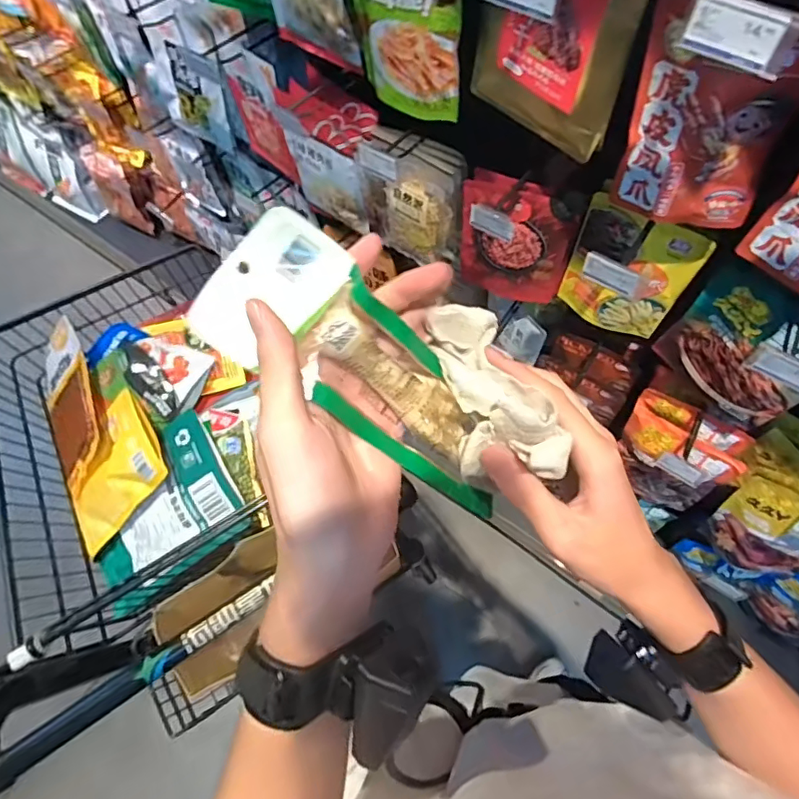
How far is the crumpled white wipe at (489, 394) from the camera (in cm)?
30.8
